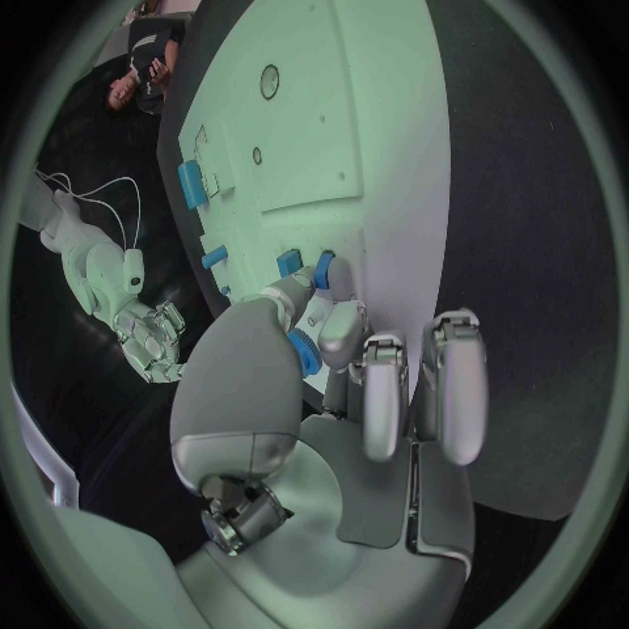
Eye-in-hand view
1. Now determine: the point at (x=447, y=245) or the point at (x=205, y=281), which is farther from the camera?
The point at (x=205, y=281).
2. camera to the point at (x=409, y=224) distance pls
About 0.090 metres.
3. Quick one: depth of the point at (x=438, y=216)?
About 0.078 metres.
4. Say how far the point at (x=447, y=245) is from the point at (x=237, y=152).
About 0.193 metres.
5. the point at (x=364, y=164) vs the point at (x=260, y=181), which is further away
The point at (x=260, y=181).
